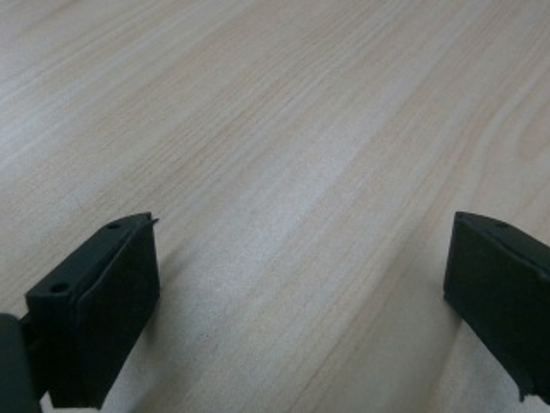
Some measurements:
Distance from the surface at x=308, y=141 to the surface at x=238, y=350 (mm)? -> It's about 71 mm.
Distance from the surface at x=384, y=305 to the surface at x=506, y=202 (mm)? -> It's about 55 mm.
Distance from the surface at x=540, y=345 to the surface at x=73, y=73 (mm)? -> It's about 165 mm.
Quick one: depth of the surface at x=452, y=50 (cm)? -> Estimated at 15.3 cm.
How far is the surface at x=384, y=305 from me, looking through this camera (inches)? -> Approximately 4.0 in.
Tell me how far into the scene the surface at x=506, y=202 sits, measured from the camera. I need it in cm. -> 11.8 cm from the camera.
